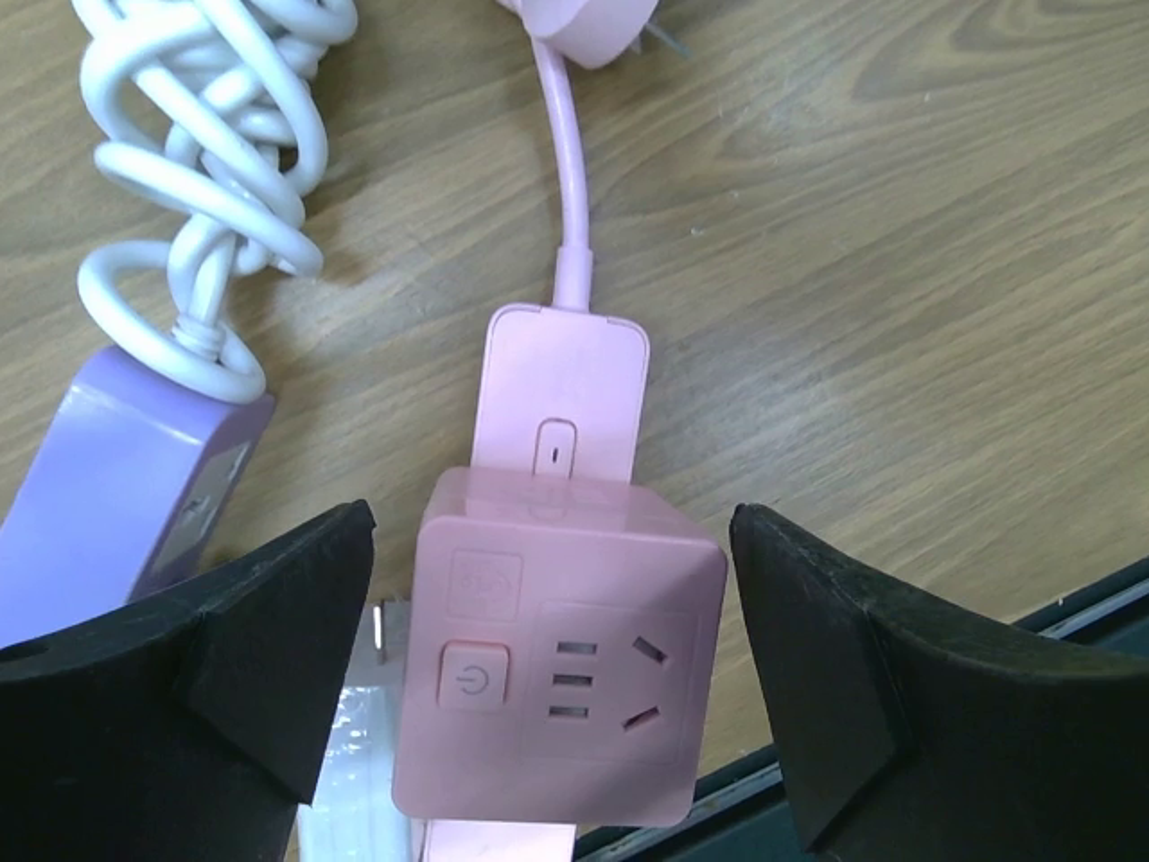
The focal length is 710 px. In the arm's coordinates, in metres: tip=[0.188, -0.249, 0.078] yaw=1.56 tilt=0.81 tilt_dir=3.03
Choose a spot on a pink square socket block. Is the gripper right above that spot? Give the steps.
Pink square socket block: at (568, 600)
Where the gripper would land: (552, 517)
Offset right in the image ≈ 0.001 m
Offset up in the image ≈ -0.011 m
Image right, in the arm's axes = (cos(yaw), sin(yaw)) = (cos(1.56), sin(1.56)) = (0.011, 1.000)
Image up, in the arm's axes = (-sin(yaw), cos(yaw)) = (-1.000, 0.011)
Move = offset right × image right + offset up × image up = 0.001 × (0.011, 1.000) + (-0.011) × (-1.000, 0.011) = (0.011, 0.001) m
Target = tip + move = (0.188, -0.249) + (0.011, 0.001) = (0.199, -0.248) m
Length of the move = √(0.011² + 0.001²) = 0.011 m
Lined up (within 0.02 m)? 0.011 < 0.02, so yes
